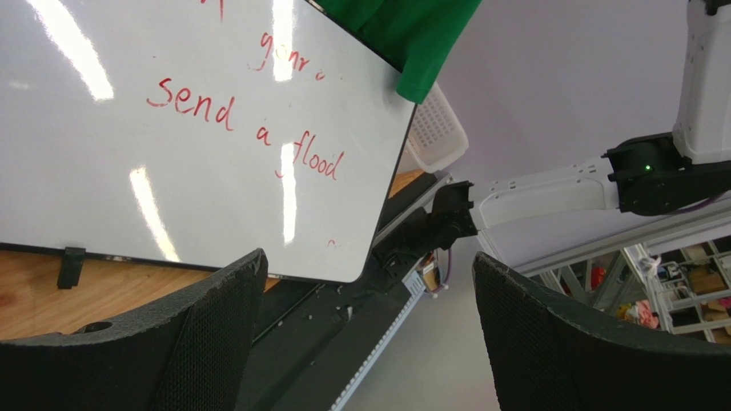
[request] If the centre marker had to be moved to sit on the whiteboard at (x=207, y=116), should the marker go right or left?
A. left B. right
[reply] A. left
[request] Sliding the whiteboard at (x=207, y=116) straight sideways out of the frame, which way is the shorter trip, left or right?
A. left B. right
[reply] A. left
